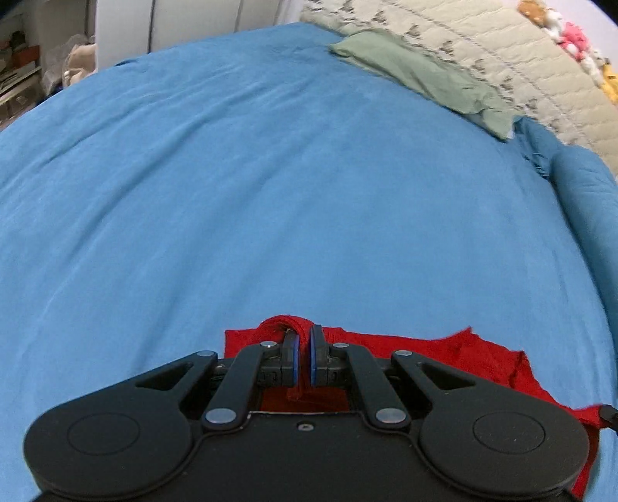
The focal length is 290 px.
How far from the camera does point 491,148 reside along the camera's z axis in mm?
623

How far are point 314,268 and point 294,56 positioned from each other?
62.5 centimetres

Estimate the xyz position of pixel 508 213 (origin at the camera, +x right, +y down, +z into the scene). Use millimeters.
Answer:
(363, -94, 421)

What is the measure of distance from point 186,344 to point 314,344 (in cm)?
10.6

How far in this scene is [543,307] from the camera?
0.303 meters

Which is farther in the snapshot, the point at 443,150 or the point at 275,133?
the point at 443,150

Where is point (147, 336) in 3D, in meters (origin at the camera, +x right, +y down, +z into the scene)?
(-0.109, 0.049, 0.169)

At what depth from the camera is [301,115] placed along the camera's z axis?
390 millimetres

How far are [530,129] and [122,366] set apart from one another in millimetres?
1375

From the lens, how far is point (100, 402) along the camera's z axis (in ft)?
0.178

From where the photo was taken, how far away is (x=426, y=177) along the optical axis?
0.389 meters

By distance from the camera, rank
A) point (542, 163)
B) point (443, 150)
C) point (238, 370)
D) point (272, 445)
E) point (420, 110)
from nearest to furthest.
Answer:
point (272, 445) < point (238, 370) < point (443, 150) < point (420, 110) < point (542, 163)

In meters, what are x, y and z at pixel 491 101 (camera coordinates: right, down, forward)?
(0.619, -0.554, 0.703)

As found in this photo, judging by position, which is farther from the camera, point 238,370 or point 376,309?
point 376,309

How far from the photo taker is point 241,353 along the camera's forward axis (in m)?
0.094

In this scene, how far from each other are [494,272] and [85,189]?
471 millimetres

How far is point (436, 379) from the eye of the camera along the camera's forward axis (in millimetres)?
81

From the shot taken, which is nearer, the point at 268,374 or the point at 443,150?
the point at 268,374

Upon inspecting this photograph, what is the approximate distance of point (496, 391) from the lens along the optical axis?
6.1cm

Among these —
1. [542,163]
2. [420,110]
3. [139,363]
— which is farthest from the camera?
[542,163]

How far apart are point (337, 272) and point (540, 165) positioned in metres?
0.992

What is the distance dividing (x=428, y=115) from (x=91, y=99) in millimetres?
701

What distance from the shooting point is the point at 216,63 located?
43.7 centimetres
